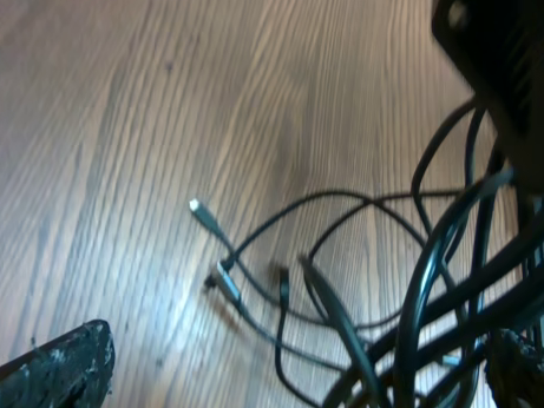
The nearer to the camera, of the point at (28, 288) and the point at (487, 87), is the point at (487, 87).
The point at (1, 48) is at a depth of 37.4cm.
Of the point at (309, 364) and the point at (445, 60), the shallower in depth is the point at (309, 364).
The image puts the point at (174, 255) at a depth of 34.2cm.
